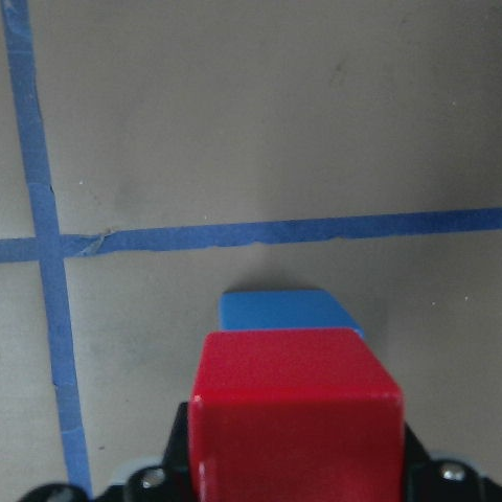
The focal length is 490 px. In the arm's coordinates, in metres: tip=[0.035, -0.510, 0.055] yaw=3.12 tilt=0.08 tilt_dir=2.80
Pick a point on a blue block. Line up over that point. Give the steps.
Blue block: pixel (269, 311)
Spot straight below the gripper: (265, 362)
Error right in the image ≈ -0.001 m
Error up in the image ≈ 0.030 m
Image right, in the arm's axes = (cos(yaw), sin(yaw)) = (cos(3.12), sin(3.12)) = (-1.000, 0.022)
Image up, in the arm's axes = (-sin(yaw), cos(yaw)) = (-0.022, -1.000)
Move = error right × image right + error up × image up = -0.001 × (-1.000, 0.022) + 0.030 × (-0.022, -1.000) = (0.000, -0.030) m
Target = tip + move = (0.035, -0.510) + (0.000, -0.030) = (0.035, -0.540) m
Length of the move = √(0.000² + (-0.030)²) = 0.030 m
Lined up already (within 0.02 m)? 0.030 ≥ 0.02, so no
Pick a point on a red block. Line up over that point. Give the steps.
Red block: pixel (296, 408)
Spot straight below the gripper: (265, 362)
Error right in the image ≈ -0.004 m
Error up in the image ≈ 0.028 m (as if seen from straight overhead; perspective puts the point's pixel below the landing spot)
Image right, in the arm's axes = (cos(yaw), sin(yaw)) = (cos(3.12), sin(3.12)) = (-1.000, 0.022)
Image up, in the arm's axes = (-sin(yaw), cos(yaw)) = (-0.022, -1.000)
Move = error right × image right + error up × image up = -0.004 × (-1.000, 0.022) + 0.028 × (-0.022, -1.000) = (0.003, -0.028) m
Target = tip + move = (0.035, -0.510) + (0.003, -0.028) = (0.038, -0.538) m
Length of the move = √(0.003² + (-0.028)²) = 0.028 m
Lined up already (within 0.02 m)? 0.028 ≥ 0.02, so no
